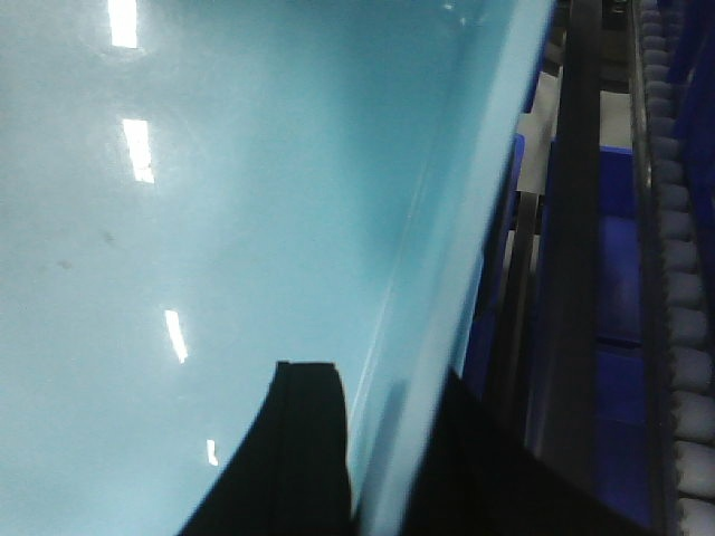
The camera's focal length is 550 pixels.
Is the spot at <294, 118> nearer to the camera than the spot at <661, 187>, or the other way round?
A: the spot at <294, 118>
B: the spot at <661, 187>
A
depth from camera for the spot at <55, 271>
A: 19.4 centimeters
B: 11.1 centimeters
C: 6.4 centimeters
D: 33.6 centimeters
A
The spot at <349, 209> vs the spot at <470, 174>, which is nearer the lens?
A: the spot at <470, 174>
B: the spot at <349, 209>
A
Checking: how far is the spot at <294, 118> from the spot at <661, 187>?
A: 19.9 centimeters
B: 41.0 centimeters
B
